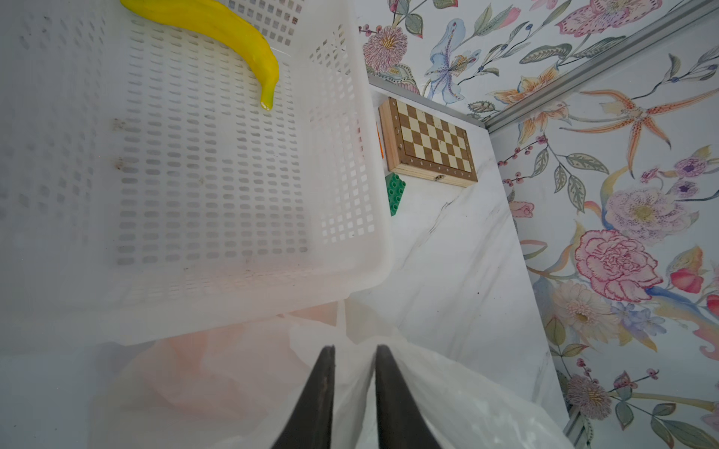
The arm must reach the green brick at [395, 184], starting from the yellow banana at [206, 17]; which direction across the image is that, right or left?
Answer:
right
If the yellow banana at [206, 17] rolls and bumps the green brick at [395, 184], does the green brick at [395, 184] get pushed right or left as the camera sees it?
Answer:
right
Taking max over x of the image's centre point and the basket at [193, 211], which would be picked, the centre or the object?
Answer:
the centre
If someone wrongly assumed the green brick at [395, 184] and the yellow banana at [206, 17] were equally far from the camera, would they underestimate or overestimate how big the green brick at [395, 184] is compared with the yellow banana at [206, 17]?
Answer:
underestimate
